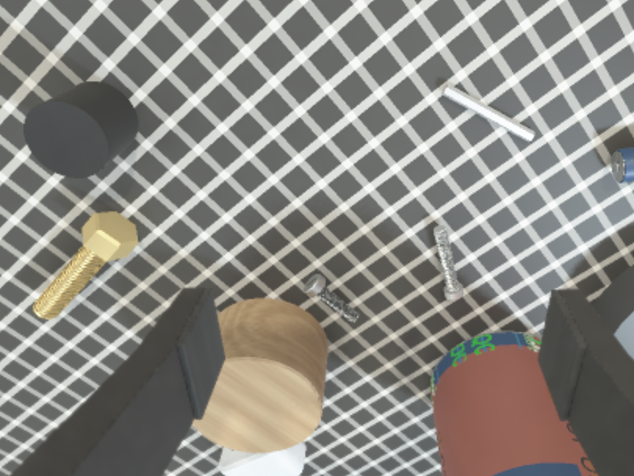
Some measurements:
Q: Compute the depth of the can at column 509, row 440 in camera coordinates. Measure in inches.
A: That's 8.0 inches.
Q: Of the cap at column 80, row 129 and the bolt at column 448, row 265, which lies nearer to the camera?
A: It's the cap.
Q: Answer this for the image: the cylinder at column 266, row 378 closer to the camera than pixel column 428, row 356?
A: Yes
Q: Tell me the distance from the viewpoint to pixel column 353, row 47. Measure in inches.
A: Estimated at 7.8 inches.
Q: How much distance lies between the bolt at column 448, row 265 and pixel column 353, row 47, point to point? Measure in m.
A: I'd say 0.105 metres.
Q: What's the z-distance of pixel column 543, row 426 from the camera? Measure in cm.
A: It's 20.4 centimetres away.
